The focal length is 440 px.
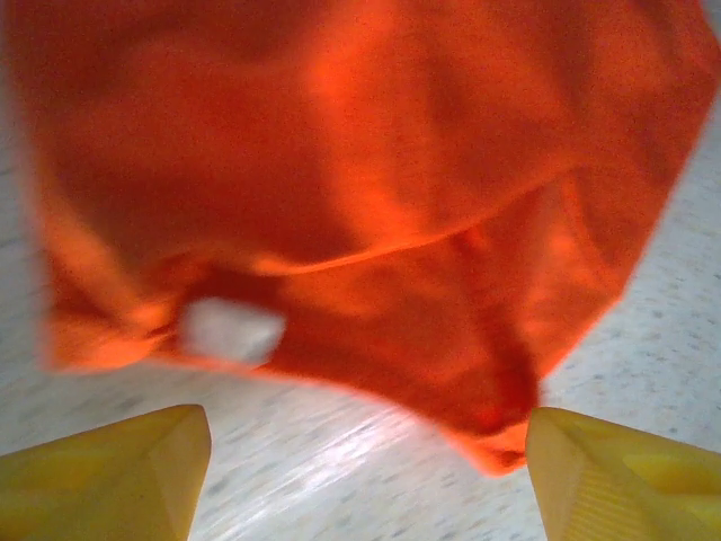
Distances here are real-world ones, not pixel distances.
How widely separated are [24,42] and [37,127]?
0.022 m

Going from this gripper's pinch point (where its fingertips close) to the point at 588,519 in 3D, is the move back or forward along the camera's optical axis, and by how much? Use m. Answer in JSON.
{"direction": "back", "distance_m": 0.024}

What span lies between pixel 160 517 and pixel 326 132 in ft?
0.293

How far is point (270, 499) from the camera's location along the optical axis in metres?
0.138

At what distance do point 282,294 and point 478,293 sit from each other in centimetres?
6.6

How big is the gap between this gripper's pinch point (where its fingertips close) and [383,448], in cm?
6.5

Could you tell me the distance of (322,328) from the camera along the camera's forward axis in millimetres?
137

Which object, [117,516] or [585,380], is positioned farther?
[585,380]

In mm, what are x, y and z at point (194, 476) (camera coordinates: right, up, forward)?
(-34, -42, 88)

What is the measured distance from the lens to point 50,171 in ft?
0.347

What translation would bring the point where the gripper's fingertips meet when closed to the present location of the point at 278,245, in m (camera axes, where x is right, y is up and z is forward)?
(-0.022, 0.041, 0.020)

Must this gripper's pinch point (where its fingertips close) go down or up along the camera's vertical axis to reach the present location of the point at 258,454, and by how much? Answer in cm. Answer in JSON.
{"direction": "down", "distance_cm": 2.3}

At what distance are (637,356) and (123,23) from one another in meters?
0.231

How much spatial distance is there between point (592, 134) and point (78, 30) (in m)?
0.179

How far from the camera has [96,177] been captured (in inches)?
4.15

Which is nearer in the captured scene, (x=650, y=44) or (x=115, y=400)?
(x=115, y=400)

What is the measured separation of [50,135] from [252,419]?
0.095m

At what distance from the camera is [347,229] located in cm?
11.8

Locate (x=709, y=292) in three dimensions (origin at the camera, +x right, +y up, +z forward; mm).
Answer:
(177, -11, 220)

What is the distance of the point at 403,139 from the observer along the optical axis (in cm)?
11.9

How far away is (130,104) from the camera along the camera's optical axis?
106 mm

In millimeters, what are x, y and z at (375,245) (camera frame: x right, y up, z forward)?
(4, 7, 121)

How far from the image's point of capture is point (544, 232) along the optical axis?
0.174 meters

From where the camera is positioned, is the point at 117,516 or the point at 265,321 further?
the point at 265,321

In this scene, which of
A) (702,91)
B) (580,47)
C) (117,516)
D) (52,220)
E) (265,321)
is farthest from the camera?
(702,91)

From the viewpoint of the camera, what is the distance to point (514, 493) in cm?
17.2

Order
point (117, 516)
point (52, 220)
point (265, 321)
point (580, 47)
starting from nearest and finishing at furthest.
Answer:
1. point (117, 516)
2. point (52, 220)
3. point (265, 321)
4. point (580, 47)
